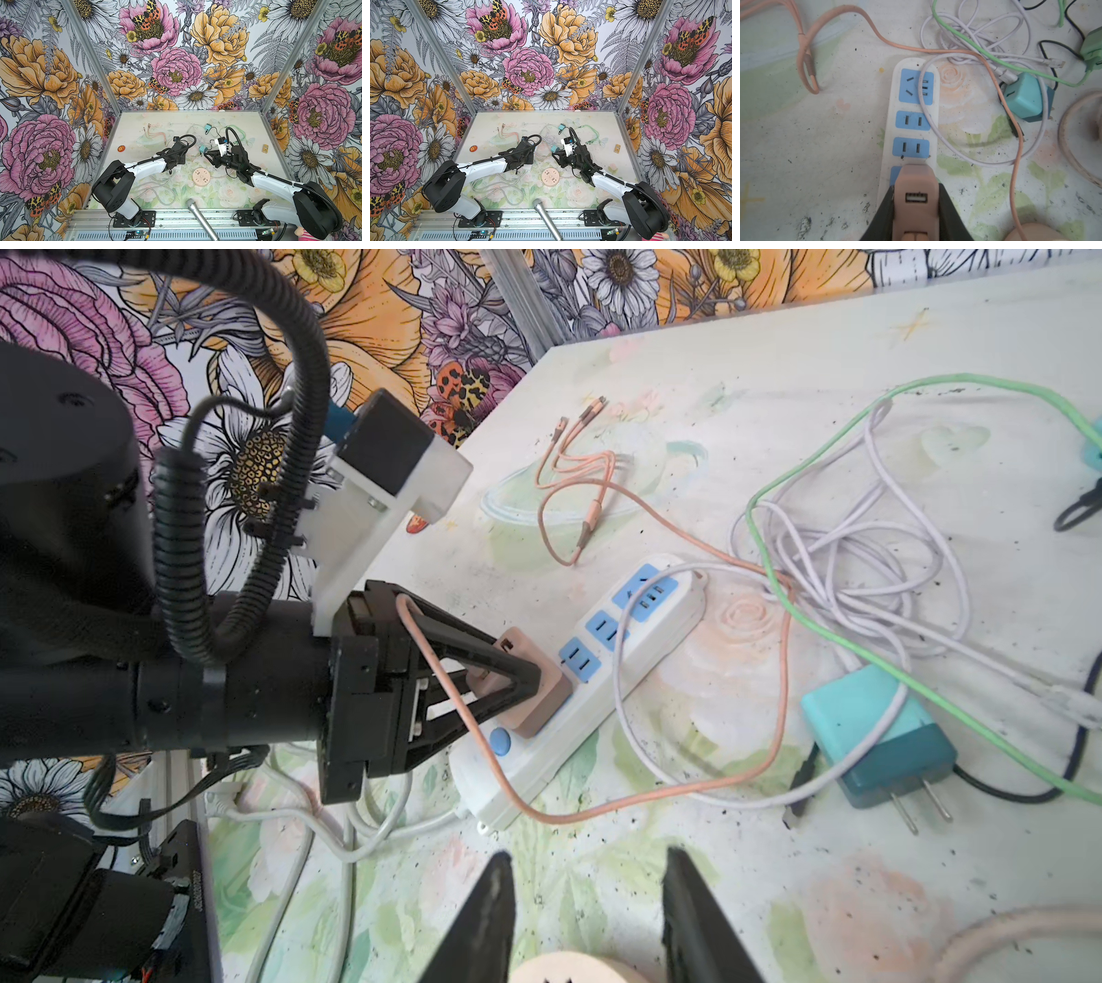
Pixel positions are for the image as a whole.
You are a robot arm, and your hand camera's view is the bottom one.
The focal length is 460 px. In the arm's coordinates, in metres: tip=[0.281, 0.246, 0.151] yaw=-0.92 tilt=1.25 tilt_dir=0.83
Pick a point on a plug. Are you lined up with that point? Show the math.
Plug: at (542, 707)
Where the gripper would land, going straight down: (747, 966)
Offset right in the image ≈ -0.076 m
Offset up in the image ≈ 0.112 m
Image right, in the arm's axes = (cos(yaw), sin(yaw)) = (cos(-0.92), sin(-0.92)) = (0.606, -0.796)
Image up, in the arm's axes = (-sin(yaw), cos(yaw)) = (0.796, 0.606)
Move = offset right · image right + offset up · image up = -0.076 · (0.606, -0.796) + 0.112 · (0.796, 0.606) = (0.043, 0.128) m
Goal = tip + move = (0.281, 0.246) + (0.043, 0.128) = (0.324, 0.374) m
Length of the move = √(0.043² + 0.128²) = 0.135 m
Lined up (within 0.02 m)? 0.135 ≥ 0.02, so no
